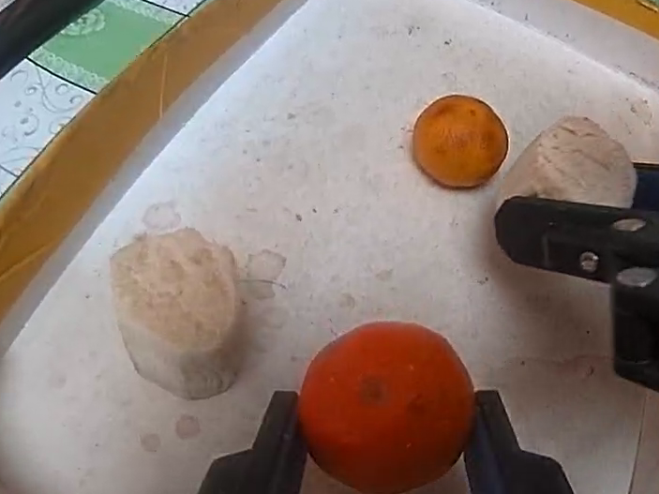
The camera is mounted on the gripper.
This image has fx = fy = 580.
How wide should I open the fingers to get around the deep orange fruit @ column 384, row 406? Approximately 1.3 inches
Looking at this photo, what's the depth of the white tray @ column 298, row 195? Approximately 7.3 inches
